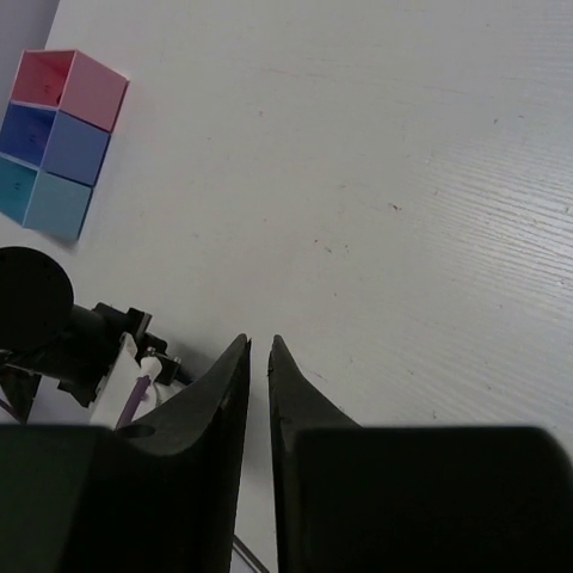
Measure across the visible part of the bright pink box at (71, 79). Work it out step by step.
True size ≈ 7.1 cm
Opposite edges: (62, 110), (80, 52)
Size in pixels = √((80 − 62)² + (110 − 52)²) = 61 px
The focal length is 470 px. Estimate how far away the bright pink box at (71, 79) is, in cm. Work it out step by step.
Distance from the camera = focal length × true size / size in pixels = 470 × 7.1 / 61 = 54.7 cm
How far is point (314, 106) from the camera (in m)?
0.40
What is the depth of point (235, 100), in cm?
46.7
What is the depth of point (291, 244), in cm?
39.7
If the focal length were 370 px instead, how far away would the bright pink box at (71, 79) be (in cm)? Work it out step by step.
Distance from the camera = focal length × true size / size in pixels = 370 × 7.1 / 61 = 43.1 cm
